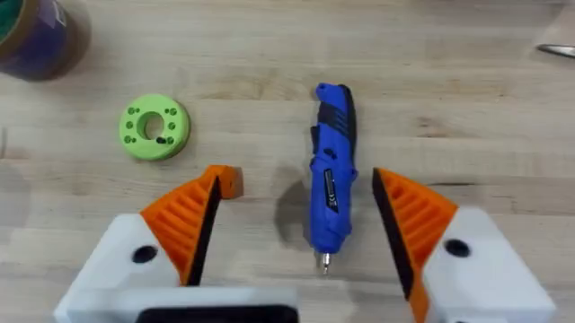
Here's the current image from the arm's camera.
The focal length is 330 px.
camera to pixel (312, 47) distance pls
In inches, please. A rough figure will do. approximately 17 inches
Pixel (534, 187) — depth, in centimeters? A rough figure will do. approximately 40 centimeters
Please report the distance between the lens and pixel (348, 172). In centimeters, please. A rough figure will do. approximately 38 centimeters
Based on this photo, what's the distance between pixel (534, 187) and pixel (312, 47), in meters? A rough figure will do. approximately 0.33 meters
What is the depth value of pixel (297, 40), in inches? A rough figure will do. approximately 18 inches
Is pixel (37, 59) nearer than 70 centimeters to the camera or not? yep
